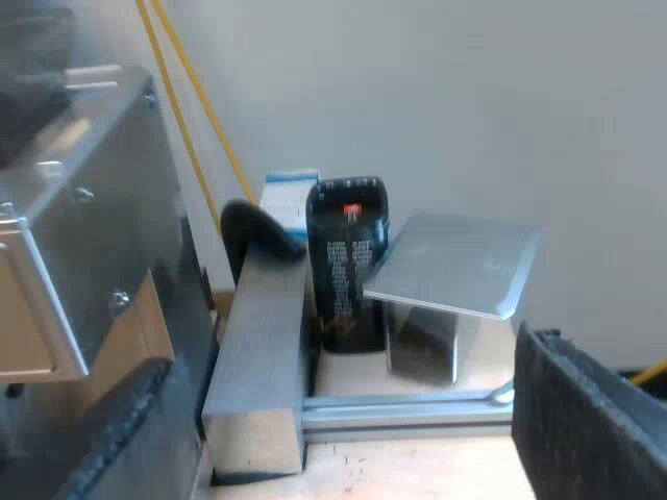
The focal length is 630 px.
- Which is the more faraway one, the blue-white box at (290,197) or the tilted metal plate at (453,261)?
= blue-white box
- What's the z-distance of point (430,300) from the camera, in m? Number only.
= 0.576
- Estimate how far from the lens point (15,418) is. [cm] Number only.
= 52.1
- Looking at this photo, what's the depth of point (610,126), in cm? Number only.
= 109.9
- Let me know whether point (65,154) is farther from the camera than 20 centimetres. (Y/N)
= Y
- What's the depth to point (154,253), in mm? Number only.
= 467
